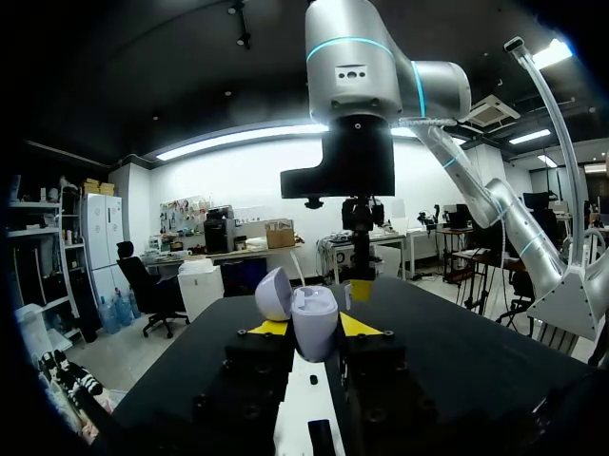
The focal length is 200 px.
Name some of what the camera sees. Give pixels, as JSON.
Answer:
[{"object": "open pale-lavender plastic earbud case", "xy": [310, 312]}]

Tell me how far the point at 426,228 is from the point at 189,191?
3.96 meters

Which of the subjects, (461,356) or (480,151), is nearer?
(461,356)

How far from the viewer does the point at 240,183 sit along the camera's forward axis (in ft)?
9.89

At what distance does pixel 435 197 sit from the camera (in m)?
3.39

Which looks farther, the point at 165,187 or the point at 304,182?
the point at 165,187

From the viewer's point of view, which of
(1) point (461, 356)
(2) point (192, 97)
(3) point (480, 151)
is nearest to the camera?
(1) point (461, 356)

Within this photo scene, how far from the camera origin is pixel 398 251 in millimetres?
2715

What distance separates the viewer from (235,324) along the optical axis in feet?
1.50

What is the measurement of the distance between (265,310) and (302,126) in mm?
2998

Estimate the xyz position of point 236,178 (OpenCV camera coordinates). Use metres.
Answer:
(-1.351, -1.009, 3.008)

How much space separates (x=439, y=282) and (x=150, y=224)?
16.452 ft

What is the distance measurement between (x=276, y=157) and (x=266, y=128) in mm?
611

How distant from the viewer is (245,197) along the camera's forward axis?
3027 millimetres

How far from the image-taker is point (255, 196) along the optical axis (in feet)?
9.99

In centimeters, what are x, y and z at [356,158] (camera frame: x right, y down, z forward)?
(3.2, -7.0, 16.1)

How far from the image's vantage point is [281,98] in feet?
8.63

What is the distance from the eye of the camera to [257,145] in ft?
9.98
